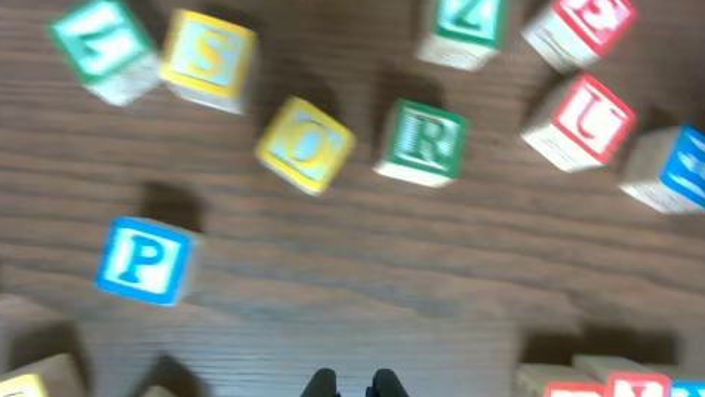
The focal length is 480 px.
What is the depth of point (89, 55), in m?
0.190
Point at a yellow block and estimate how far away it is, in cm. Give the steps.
Pixel: (305, 145)
Endpoints: (271, 123), (338, 168)
Apparent span = √((338 - 271)² + (168 - 123)²) = 81 px
Physical span ≈ 3.3 cm
Depth = focal length · physical span / apparent span = 480 · 3.3 / 81 = 19.6 cm
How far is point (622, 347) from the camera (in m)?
0.250
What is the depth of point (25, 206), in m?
0.215
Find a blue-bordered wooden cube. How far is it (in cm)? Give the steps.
Pixel: (154, 249)
Endpoints: (139, 299), (160, 222)
Apparent span = √((160 - 139)² + (299 - 222)²) = 80 px
Physical span ≈ 3.2 cm
Depth = focal length · physical span / apparent span = 480 · 3.2 / 80 = 19.2 cm
